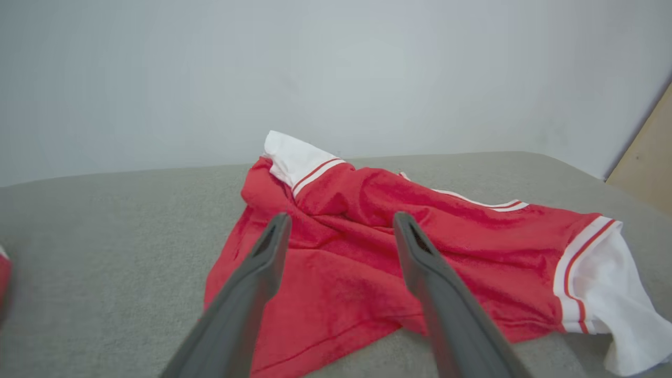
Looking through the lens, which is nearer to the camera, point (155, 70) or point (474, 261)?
point (474, 261)

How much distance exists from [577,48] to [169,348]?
1.163 metres

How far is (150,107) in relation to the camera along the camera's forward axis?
547mm

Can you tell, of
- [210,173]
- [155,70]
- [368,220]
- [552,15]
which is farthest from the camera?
[552,15]

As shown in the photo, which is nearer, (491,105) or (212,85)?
(212,85)

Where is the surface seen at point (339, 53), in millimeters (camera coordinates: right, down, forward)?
(8, -292, 594)

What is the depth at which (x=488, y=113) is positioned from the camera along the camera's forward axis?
79.6 cm

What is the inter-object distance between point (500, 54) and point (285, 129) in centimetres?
62.2

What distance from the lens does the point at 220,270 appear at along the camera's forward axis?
0.206m

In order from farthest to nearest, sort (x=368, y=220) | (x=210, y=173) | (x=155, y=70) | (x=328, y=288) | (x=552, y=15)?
1. (x=552, y=15)
2. (x=155, y=70)
3. (x=210, y=173)
4. (x=368, y=220)
5. (x=328, y=288)

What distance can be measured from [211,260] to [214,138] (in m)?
0.465

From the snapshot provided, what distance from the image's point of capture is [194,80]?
1.782 feet

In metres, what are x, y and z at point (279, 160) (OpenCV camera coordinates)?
(-0.058, -0.020, 0.267)

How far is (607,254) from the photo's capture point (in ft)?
0.717

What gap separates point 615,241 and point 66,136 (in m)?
0.900

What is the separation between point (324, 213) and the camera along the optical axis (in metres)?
0.252

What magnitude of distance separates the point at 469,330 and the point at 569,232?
0.882 ft

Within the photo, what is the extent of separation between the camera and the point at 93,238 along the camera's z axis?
238 millimetres

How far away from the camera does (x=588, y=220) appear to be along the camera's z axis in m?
0.240

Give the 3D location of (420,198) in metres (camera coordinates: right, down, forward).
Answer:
(0.089, 0.019, 0.271)

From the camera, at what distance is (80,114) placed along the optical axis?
20.43 inches

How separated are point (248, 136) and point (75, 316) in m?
0.507

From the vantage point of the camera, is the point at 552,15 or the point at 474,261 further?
the point at 552,15
